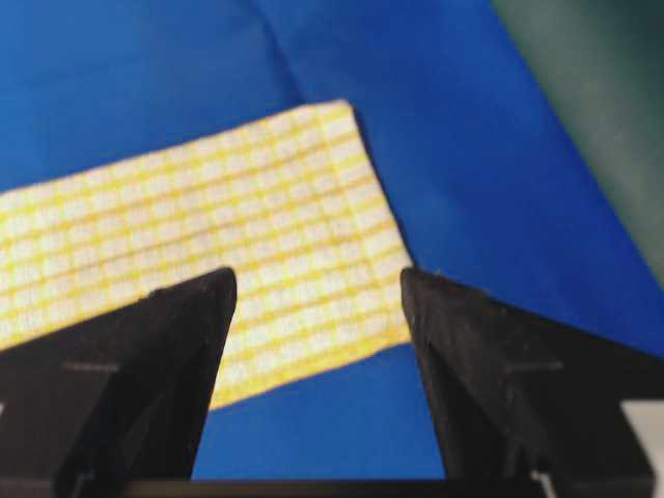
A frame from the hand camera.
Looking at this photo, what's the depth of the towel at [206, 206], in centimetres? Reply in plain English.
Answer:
The range from the camera to the towel at [206, 206] is 33.9 cm.
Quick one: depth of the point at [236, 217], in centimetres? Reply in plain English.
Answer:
The z-distance from the camera to the point at [236, 217] is 33.7 cm.
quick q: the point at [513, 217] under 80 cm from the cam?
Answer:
Yes
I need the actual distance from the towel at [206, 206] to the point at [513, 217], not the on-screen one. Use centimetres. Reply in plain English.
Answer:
Measured in 3D, the distance from the towel at [206, 206] to the point at [513, 217] is 15.5 cm.
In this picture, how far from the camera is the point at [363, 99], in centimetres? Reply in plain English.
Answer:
The estimated depth of the point at [363, 99] from the camera is 37.1 cm.
